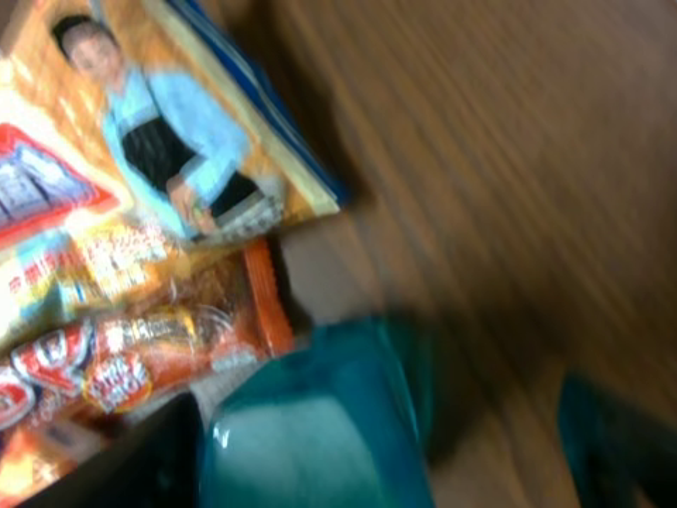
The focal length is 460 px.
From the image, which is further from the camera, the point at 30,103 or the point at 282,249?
the point at 282,249

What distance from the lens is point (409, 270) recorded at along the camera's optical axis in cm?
20.1

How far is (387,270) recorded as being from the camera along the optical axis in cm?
20.2

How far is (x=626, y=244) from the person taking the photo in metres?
0.19

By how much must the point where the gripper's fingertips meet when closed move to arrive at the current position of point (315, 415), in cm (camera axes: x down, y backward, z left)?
(0.6, -2.0, 1.1)

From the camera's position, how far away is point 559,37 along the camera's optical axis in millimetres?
203

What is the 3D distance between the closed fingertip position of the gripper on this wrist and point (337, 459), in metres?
0.03

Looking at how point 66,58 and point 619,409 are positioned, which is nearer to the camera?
point 619,409

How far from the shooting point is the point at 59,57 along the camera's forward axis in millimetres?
148

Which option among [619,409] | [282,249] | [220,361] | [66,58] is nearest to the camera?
[619,409]

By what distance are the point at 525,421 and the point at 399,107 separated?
0.15 metres

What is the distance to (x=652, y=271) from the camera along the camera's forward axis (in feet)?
0.62

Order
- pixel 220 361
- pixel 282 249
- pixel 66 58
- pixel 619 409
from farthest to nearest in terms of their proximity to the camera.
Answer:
pixel 282 249
pixel 220 361
pixel 66 58
pixel 619 409

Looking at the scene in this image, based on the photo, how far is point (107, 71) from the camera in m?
0.15

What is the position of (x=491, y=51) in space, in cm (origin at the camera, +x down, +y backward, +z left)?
(-9.4, -20.6, -7.1)

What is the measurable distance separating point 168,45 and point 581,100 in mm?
173

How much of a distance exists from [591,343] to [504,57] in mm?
134

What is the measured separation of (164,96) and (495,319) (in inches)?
6.12

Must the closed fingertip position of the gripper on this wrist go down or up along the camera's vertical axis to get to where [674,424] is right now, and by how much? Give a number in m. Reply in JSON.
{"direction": "down", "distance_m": 0.037}

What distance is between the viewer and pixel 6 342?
0.19 m

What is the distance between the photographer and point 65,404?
0.20 metres

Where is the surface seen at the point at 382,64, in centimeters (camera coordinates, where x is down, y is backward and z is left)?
(-8.8, -21.2, -2.1)

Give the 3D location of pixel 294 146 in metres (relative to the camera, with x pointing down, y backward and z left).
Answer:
(-0.041, -0.176, 0.017)

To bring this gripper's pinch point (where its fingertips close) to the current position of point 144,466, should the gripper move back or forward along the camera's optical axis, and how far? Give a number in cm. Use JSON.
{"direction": "back", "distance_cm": 1.9}

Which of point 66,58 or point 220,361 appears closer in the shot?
point 66,58

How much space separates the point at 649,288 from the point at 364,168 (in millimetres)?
135

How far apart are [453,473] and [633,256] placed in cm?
12.2
